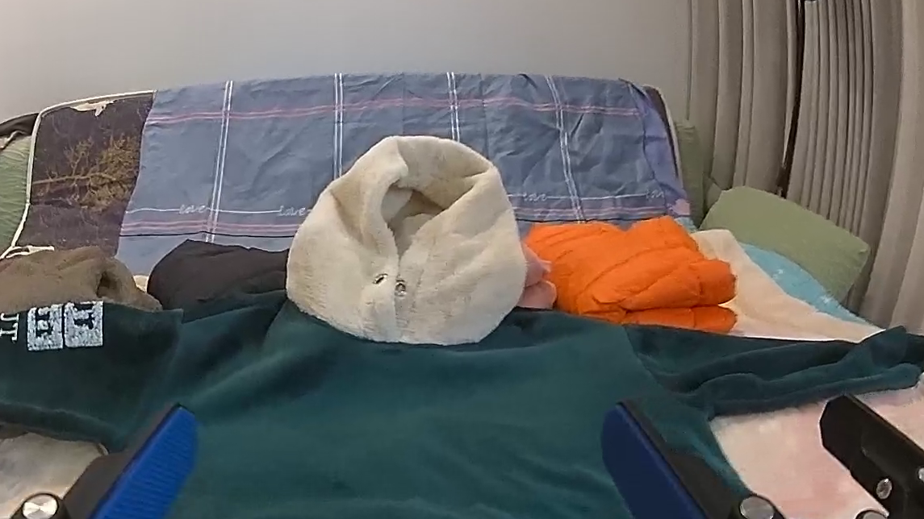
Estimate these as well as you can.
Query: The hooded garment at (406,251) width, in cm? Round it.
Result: around 26 centimeters
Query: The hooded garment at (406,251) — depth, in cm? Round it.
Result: around 56 centimeters
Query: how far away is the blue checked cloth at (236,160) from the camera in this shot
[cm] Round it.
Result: around 120 centimeters
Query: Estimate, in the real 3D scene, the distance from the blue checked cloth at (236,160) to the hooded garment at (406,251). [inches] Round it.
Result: around 32 inches
